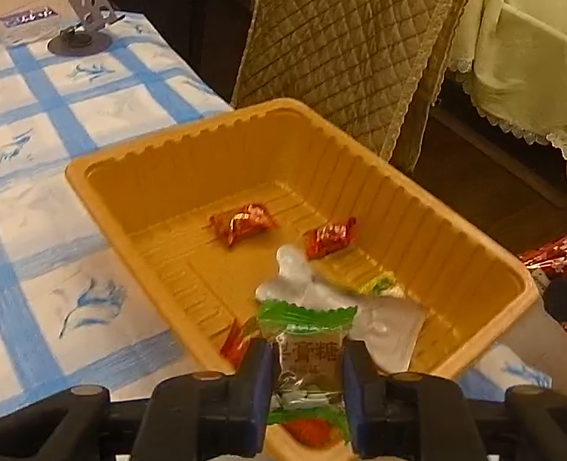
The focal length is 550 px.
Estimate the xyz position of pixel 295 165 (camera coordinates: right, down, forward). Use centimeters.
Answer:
(1.0, -5.7, 48.1)

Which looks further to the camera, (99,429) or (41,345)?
(41,345)

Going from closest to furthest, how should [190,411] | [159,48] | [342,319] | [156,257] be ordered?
[190,411], [342,319], [156,257], [159,48]

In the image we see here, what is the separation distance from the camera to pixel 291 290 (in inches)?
14.68

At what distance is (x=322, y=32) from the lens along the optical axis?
0.96 m

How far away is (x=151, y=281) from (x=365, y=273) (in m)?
0.18

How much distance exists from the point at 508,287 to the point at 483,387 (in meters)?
0.07

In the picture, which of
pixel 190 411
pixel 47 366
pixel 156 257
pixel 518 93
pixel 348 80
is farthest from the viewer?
pixel 518 93

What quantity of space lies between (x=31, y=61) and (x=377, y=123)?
566 millimetres

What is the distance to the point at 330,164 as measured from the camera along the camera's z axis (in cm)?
45.1

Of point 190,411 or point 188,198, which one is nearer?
point 190,411

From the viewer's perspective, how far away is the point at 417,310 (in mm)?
364

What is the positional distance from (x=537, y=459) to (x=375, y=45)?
884mm

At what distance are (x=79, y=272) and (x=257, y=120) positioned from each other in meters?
0.19

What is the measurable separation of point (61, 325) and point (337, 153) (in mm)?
250

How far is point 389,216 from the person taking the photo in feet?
1.37

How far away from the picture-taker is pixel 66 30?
26.35 inches

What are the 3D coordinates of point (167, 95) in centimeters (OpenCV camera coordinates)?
(-12.9, -14.8, 59.0)

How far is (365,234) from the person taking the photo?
17.18 inches

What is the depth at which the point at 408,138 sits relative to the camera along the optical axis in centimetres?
99.8

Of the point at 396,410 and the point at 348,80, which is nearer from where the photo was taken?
the point at 396,410

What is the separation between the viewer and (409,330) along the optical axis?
361 millimetres

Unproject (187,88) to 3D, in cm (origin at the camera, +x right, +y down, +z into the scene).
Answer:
(-10.8, -15.9, 60.2)
